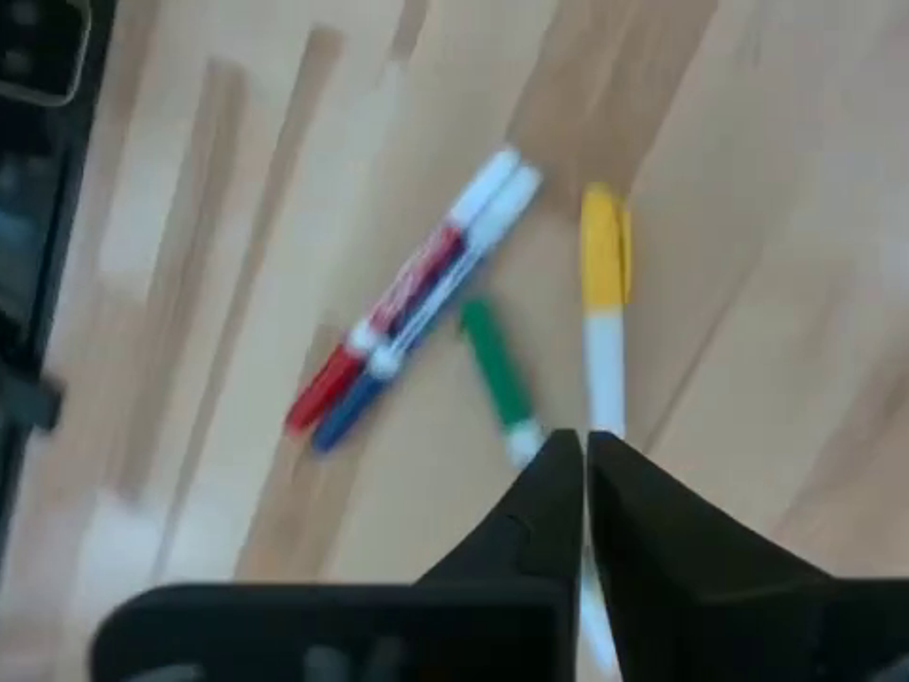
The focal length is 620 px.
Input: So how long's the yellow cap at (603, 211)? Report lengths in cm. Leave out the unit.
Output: 3.8
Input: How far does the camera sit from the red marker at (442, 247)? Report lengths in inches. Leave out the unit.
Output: 8.1
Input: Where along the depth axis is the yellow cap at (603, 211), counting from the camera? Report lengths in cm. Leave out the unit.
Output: 18.6
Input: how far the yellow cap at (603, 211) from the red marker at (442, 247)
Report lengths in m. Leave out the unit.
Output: 0.056
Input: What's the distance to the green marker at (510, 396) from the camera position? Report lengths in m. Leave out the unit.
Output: 0.206
